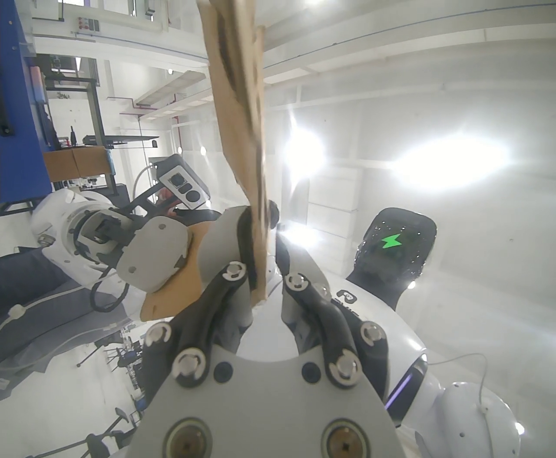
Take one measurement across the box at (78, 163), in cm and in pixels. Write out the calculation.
Physical span ≈ 8.3 cm
Opposite edges: (76, 148), (80, 177)
Span in pixels = sqrt((80 - 76)^2 + (177 - 148)^2) = 29 px
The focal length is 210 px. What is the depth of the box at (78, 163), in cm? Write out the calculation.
Distance from the camera = focal length * physical span / span in pixels = 210 * 8.3 / 29 = 60.1 cm
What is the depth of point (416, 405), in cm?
30.1
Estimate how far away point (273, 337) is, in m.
0.348
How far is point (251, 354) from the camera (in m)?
0.344
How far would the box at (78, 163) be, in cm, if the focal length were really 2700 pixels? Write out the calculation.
Distance from the camera = focal length * physical span / span in pixels = 2700 * 8.3 / 29 = 772.8 cm
